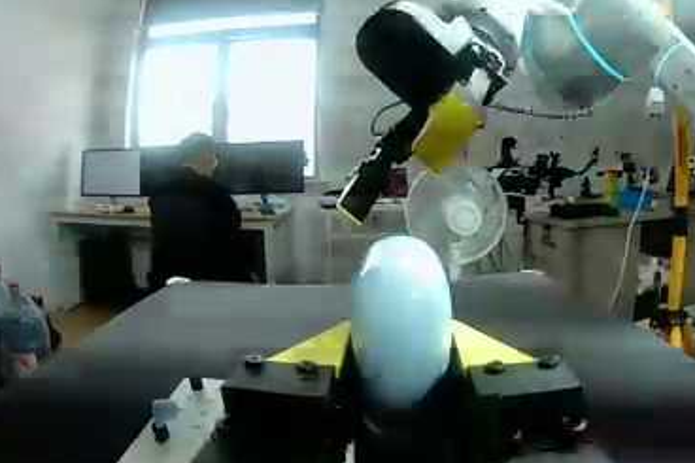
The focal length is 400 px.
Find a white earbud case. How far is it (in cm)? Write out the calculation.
Pixel: (401, 290)
Opposite edges: (352, 322), (450, 322)
Span in the image = 450 - 352 = 98 px
True span ≈ 2.7 cm
Distance from the camera = focal length * true span / span in the image = 400 * 2.7 / 98 = 11.0 cm
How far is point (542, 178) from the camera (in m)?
1.76
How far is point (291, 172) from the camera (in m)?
2.37
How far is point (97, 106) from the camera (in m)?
2.44
